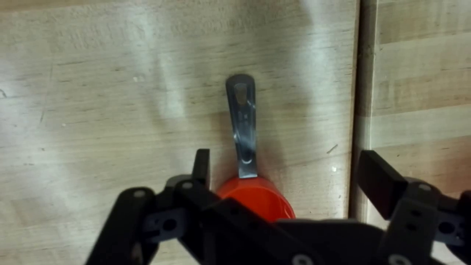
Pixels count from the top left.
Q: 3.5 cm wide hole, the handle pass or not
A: Yep.
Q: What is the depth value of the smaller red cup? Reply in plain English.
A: From the viewpoint of this photo, the smaller red cup is 19.7 cm away.
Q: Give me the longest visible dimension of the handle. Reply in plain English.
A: Measured end to end, the handle is approximately 7.1 cm.
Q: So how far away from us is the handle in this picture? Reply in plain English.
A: The scene depth at the handle is 18.6 cm.
